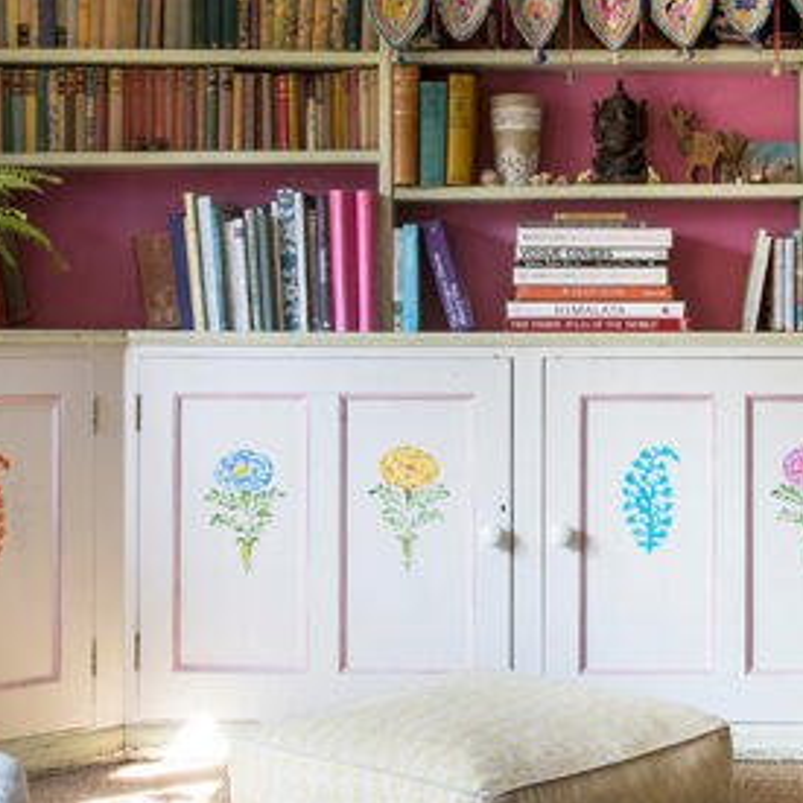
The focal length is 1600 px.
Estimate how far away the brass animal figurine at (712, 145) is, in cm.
394.7
